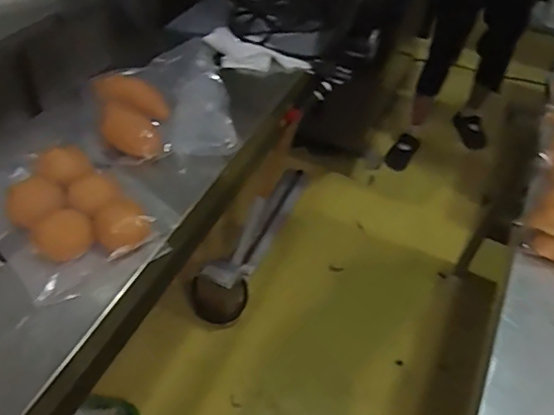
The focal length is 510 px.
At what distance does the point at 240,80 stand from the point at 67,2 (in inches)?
14.90

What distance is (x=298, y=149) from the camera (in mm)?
2122

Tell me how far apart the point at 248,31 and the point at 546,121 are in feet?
2.171

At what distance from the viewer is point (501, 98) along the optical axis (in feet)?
7.702

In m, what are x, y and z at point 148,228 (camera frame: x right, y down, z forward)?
(-0.177, 0.029, 0.704)

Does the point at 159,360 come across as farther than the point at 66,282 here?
Yes

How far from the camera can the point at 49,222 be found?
2.320 feet

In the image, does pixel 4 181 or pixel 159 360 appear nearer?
pixel 4 181

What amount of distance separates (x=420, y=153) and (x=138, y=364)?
1.511m

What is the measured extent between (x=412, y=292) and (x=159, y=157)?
3.560ft

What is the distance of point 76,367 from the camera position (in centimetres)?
60.7

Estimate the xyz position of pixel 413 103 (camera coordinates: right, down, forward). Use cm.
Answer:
(62.9, -47.9, 238.3)

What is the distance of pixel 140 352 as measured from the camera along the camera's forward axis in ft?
5.429

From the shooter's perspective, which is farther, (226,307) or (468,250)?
(468,250)

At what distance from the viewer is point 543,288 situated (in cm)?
75.4

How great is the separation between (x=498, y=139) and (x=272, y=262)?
1.373m

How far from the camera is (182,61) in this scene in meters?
0.978

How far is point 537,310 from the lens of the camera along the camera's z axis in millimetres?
728

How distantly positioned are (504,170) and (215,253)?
5.281 feet

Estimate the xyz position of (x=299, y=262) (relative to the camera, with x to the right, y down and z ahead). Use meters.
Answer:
(0.090, 0.221, 2.050)

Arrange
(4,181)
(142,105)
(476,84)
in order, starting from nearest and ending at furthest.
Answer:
(4,181), (142,105), (476,84)

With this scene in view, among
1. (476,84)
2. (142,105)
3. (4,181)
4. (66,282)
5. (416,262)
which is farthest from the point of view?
(476,84)

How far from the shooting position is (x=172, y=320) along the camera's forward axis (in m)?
1.702
